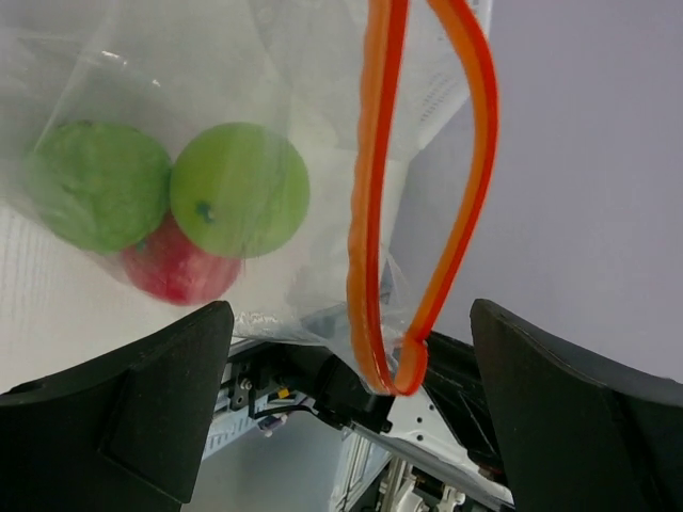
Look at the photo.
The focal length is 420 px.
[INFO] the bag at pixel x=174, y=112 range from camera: 0.31m
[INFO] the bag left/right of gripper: left
